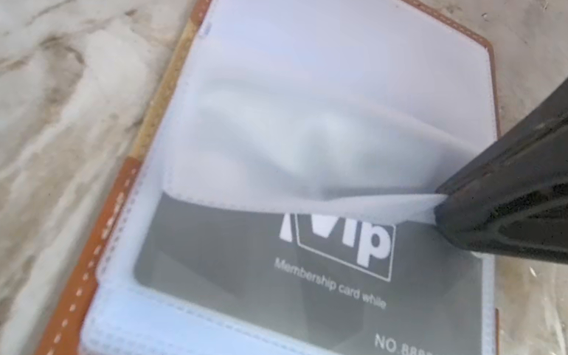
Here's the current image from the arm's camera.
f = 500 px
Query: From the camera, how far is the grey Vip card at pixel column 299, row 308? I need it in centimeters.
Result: About 11.1 centimetres.
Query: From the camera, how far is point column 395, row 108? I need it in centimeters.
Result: About 15.0 centimetres.
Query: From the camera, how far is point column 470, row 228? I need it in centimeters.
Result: About 12.4 centimetres.
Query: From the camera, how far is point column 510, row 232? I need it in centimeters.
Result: About 12.0 centimetres.
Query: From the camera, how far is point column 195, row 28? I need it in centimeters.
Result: About 14.3 centimetres.
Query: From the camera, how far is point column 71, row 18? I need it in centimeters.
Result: About 13.3 centimetres.
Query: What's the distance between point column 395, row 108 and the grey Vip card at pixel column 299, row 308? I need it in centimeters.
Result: About 6.8 centimetres.
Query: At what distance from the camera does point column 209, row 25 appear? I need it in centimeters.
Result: About 14.2 centimetres.
